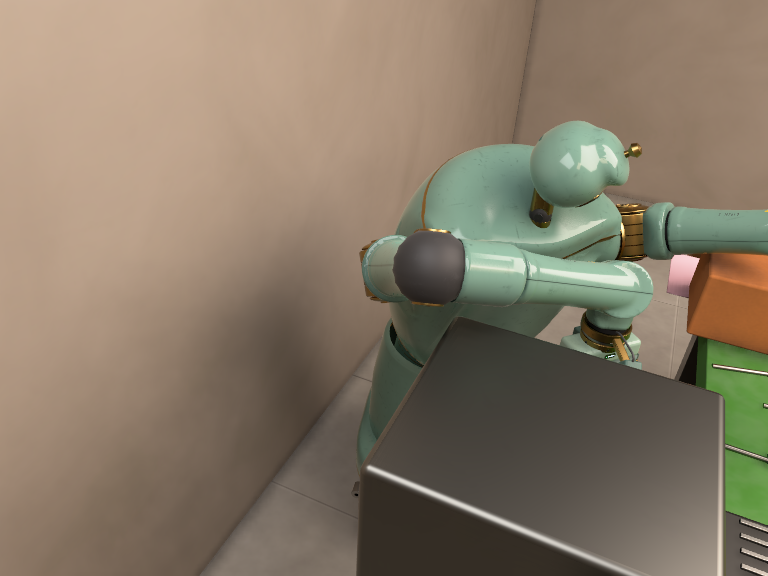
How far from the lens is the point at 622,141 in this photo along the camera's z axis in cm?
330.7

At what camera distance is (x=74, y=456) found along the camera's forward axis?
1.006m

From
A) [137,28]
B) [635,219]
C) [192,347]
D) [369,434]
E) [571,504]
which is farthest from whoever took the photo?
[369,434]

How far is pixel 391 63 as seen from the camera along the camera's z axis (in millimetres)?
1727

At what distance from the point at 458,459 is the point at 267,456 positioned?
1191 mm

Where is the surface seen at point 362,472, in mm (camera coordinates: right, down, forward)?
(-20, 173, 583)

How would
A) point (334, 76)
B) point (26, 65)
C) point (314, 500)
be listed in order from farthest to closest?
point (314, 500)
point (334, 76)
point (26, 65)

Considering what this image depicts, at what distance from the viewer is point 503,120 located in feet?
10.508

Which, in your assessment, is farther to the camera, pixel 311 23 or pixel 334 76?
pixel 334 76

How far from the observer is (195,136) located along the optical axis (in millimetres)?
1064

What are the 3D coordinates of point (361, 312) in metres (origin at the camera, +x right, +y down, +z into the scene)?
(-0.074, 0.081, 2.047)

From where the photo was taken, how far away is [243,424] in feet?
4.939

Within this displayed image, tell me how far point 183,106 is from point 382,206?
0.998 metres

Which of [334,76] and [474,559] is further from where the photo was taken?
[334,76]

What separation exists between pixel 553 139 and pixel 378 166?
96.0 cm

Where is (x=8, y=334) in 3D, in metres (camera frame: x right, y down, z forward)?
(-0.501, 0.062, 0.829)

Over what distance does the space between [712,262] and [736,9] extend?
7.640ft

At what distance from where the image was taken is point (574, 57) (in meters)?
3.202

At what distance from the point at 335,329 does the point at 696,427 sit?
1.324 meters

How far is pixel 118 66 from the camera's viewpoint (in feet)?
2.872

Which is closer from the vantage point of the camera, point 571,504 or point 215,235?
point 571,504

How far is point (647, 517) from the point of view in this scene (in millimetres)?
548

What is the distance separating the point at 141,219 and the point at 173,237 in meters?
0.089
